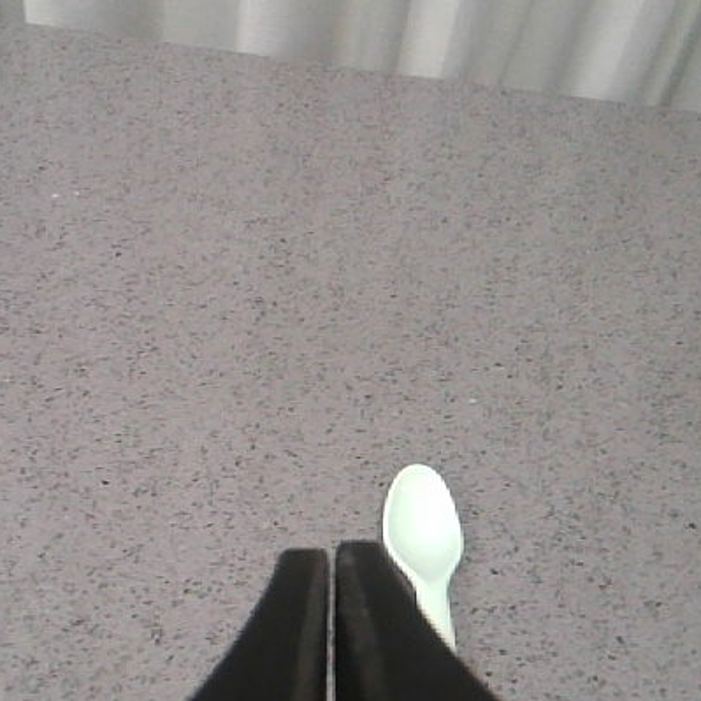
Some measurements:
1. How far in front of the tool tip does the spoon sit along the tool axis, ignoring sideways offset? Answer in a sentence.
Depth-wise, along the approach, the spoon lies in front of the fingers by 20.0 centimetres.
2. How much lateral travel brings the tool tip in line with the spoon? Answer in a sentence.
The sideways correction needed to align the end effector with the spoon is 4.2 centimetres to the right.
